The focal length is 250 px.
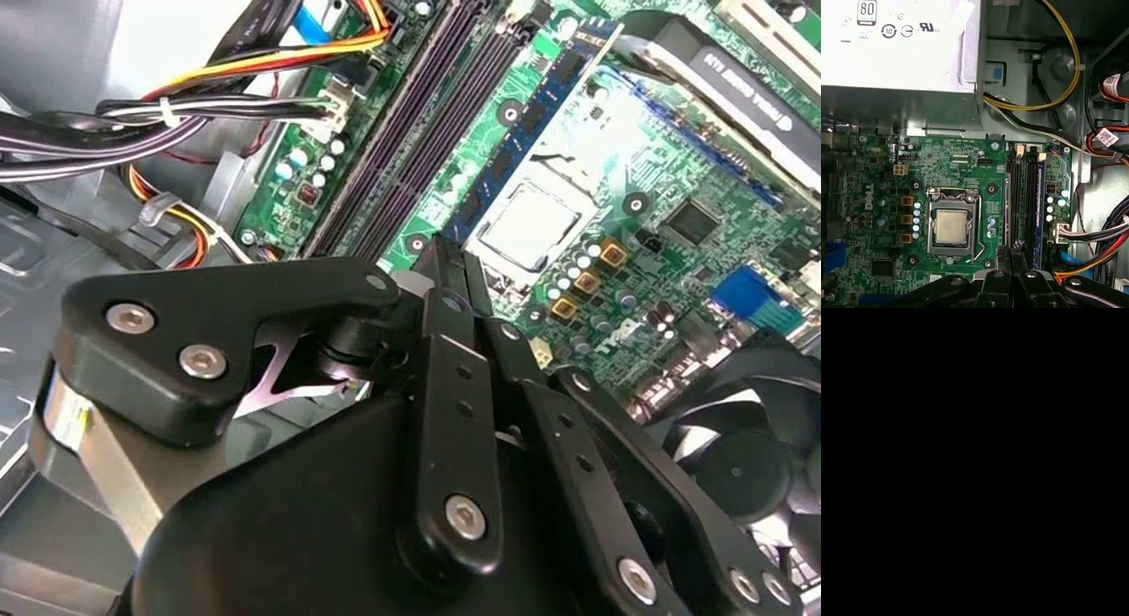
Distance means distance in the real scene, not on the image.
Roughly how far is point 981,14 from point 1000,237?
0.655ft

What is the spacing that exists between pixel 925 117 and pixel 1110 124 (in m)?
0.187

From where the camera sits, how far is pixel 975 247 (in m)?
0.253

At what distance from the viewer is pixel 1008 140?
0.839 feet

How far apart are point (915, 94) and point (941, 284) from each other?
86 millimetres

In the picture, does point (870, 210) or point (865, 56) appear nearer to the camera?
point (865, 56)

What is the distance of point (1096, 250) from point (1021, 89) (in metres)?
0.171

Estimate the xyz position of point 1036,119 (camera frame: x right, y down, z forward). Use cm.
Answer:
(6.4, -3.6, 26.2)

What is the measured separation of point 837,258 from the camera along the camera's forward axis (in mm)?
249

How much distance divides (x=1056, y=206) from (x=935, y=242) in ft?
0.410

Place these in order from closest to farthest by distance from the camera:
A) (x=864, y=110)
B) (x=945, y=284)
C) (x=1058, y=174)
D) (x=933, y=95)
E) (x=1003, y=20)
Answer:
(x=945, y=284) → (x=933, y=95) → (x=864, y=110) → (x=1003, y=20) → (x=1058, y=174)

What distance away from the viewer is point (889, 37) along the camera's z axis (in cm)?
11.8

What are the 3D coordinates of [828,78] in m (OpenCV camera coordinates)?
(-0.065, -0.034, 0.119)

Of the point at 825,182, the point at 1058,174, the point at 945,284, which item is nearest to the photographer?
the point at 945,284

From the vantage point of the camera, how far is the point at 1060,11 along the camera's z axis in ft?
0.655

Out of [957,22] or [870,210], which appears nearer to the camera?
[957,22]

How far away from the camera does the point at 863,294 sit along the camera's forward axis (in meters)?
0.258

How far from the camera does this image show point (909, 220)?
0.250 metres

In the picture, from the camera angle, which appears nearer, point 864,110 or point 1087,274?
point 864,110

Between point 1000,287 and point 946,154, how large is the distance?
175mm

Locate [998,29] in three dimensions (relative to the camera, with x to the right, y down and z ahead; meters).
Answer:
(0.024, -0.123, 0.249)

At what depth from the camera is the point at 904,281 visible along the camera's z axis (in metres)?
0.256

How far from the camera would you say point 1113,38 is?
237 millimetres
